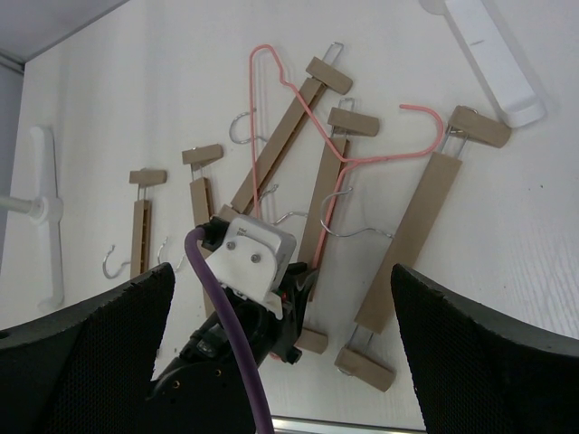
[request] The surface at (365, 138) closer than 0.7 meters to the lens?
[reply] yep
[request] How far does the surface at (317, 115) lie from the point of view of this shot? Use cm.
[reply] 43.6 centimeters
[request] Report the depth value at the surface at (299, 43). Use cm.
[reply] 46.7 centimeters
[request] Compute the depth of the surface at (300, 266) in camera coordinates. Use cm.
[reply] 37.0 centimeters
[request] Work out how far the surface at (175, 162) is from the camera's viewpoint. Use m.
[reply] 0.538 meters
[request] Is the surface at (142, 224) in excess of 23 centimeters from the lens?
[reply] yep
